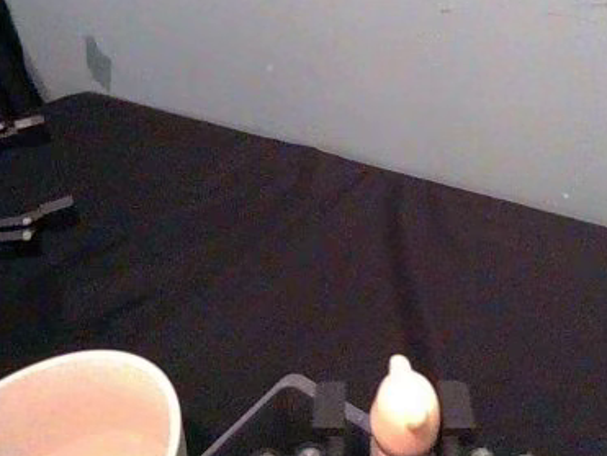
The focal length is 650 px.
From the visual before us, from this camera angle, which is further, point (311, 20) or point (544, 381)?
point (311, 20)

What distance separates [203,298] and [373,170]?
0.182 m

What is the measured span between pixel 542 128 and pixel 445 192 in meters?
0.097

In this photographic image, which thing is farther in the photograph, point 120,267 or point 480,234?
point 120,267

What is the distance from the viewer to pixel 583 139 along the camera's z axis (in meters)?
0.407

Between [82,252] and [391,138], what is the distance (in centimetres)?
27.6

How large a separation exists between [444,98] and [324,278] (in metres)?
0.160

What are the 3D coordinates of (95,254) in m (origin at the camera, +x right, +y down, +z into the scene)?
(-0.170, 0.021, 0.551)

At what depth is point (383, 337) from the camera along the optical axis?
39.3 centimetres

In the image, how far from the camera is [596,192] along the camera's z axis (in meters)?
0.422

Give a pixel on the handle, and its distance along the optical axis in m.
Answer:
(398, 450), 0.143 m

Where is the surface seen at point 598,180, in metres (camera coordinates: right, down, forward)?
(0.198, -0.032, 0.416)

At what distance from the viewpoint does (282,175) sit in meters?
0.576

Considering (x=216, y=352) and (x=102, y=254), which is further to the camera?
(x=102, y=254)

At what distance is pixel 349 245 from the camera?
0.473m

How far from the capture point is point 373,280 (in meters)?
0.436

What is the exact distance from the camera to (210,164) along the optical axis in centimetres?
62.9

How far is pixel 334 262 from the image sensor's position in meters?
0.463
